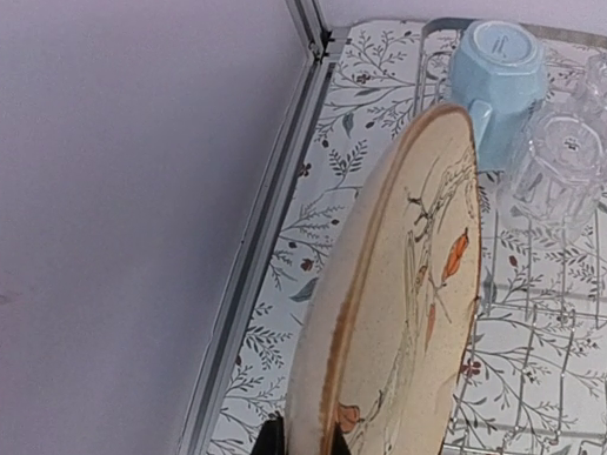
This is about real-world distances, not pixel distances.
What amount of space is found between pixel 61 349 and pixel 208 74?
25.8cm

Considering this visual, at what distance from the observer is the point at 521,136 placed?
0.238 m

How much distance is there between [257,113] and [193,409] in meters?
0.309

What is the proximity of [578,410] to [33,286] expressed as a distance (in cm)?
39.6

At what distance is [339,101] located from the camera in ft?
1.391

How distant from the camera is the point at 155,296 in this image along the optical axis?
0.314m

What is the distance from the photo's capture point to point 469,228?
0.655 feet

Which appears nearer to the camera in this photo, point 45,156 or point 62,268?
point 45,156

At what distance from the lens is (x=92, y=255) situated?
0.248 m

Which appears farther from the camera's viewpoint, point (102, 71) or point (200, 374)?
point (200, 374)

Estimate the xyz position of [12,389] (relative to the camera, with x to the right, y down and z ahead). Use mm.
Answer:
(-179, 100, 188)

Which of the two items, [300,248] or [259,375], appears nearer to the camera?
[259,375]

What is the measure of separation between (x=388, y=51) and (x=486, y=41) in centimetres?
21.8

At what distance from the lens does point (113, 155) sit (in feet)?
0.831

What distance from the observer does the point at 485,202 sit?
1.091ft

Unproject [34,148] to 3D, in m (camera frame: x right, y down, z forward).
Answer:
(-0.155, -0.046, 0.193)

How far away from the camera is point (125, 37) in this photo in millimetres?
240
